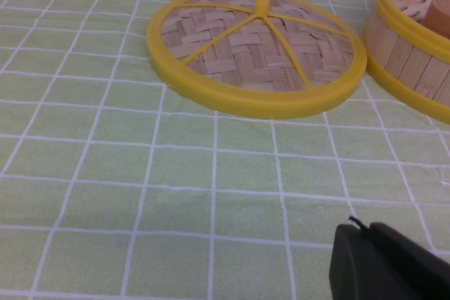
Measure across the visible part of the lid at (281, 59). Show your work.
Real size ≈ 20.7 cm
Edges: (151, 59), (365, 59)
Size in pixels = 365 − 151 = 214 px
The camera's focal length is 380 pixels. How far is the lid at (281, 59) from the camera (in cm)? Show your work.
Depth = focal length × real size / size in pixels = 380 × 20.7 / 214 = 36.8 cm
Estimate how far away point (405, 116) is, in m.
0.341
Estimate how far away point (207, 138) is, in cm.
29.8
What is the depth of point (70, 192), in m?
0.249
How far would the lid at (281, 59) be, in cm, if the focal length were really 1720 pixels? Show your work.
Depth = focal length × real size / size in pixels = 1720 × 20.7 / 214 = 166.4 cm
